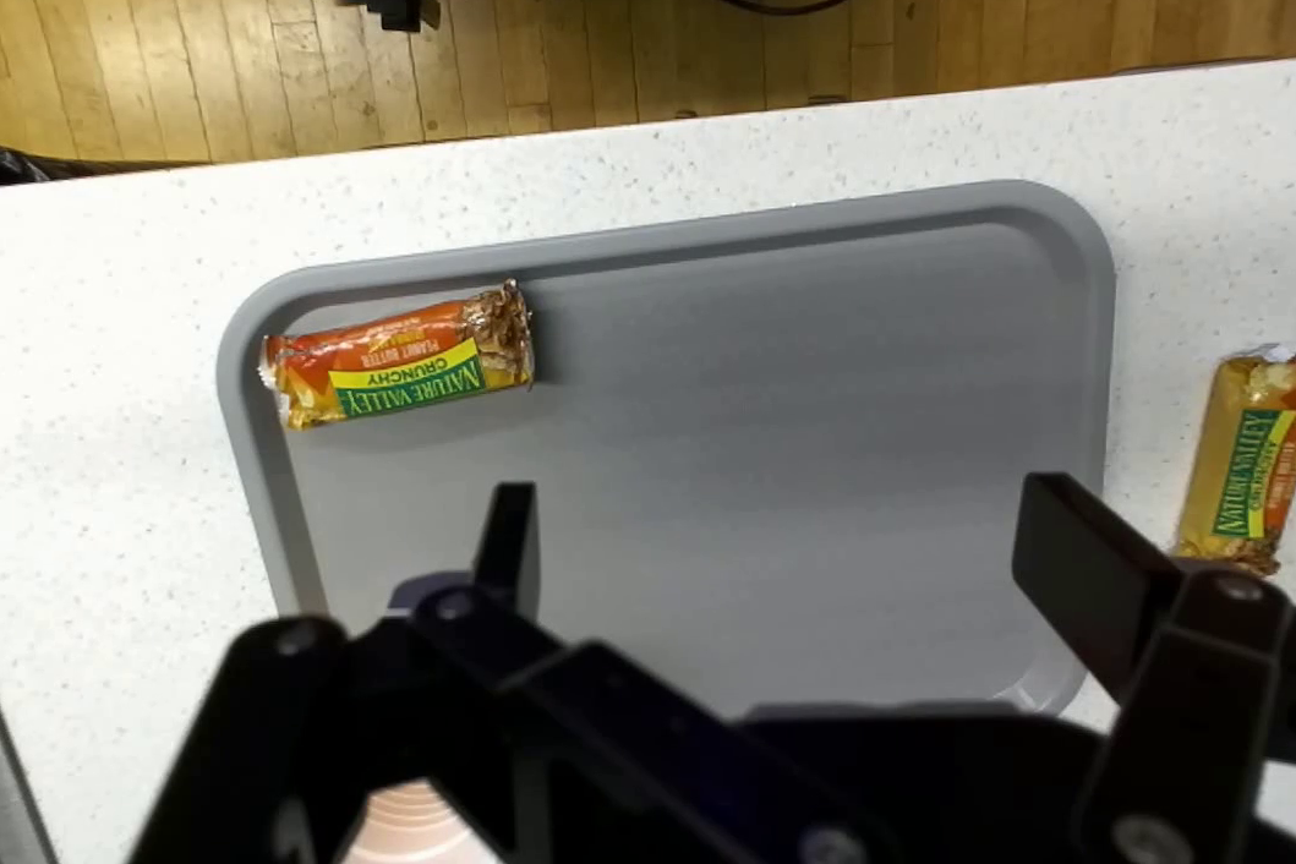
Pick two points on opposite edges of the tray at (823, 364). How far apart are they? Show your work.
Physical span ≈ 41.5 cm
Edge pixels: (236, 458), (1103, 444)
Span in pixels = √((1103 − 236)² + (458 − 444)²) = 867 px
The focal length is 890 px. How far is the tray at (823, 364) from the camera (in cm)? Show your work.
Depth = focal length × physical span / span in pixels = 890 × 41.5 / 867 = 42.6 cm
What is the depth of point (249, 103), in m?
1.235
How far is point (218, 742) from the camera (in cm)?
8.9
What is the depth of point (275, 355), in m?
0.403
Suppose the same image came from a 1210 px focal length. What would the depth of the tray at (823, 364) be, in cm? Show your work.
Depth = focal length × physical span / span in pixels = 1210 × 41.5 / 867 = 57.9 cm
